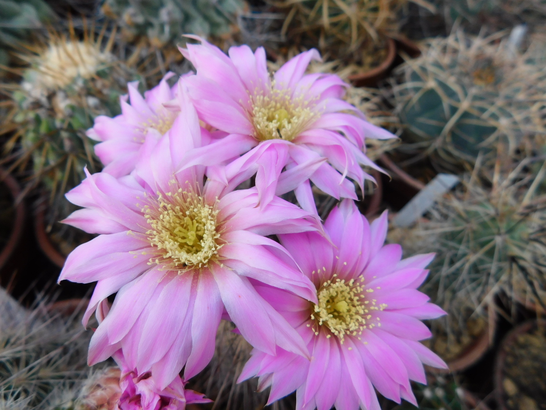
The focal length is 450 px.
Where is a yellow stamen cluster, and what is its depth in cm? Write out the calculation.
Location: (182, 229)
Opposite edges: (158, 192), (201, 266)
Size in the image = √((201 − 158)² + (266 − 192)²) = 86 px
True size ≈ 2.8 cm
Distance from the camera = focal length × true size / size in the image = 450 × 2.8 / 86 = 14.7 cm
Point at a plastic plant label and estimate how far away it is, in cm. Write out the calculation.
Location: (424, 199)
Opposite edges: (395, 225), (455, 175)
Size in the image = √((455 − 395)² + (225 − 175)²) = 78 px
True size ≈ 4.0 cm
Distance from the camera = focal length × true size / size in the image = 450 × 4.0 / 78 = 23.1 cm
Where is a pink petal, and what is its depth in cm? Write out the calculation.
Location: (204, 325)
Opposite edges: (196, 374), (211, 275)
Size in the image = √((211 − 196)² + (374 − 275)²) = 100 px
True size ≈ 2.7 cm
Distance from the camera = focal length × true size / size in the image = 450 × 2.7 / 100 = 12.2 cm
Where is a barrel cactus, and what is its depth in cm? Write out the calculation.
Location: (65, 111)
Opposite edges: (48, 222), (89, 29)
Size in the image = √((89 − 48)² + (222 − 29)²) = 197 px
True size ≈ 9.3 cm
Distance from the camera = focal length × true size / size in the image = 450 × 9.3 / 197 = 21.2 cm
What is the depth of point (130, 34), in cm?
25.4
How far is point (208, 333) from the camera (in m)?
0.123
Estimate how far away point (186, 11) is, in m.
0.247
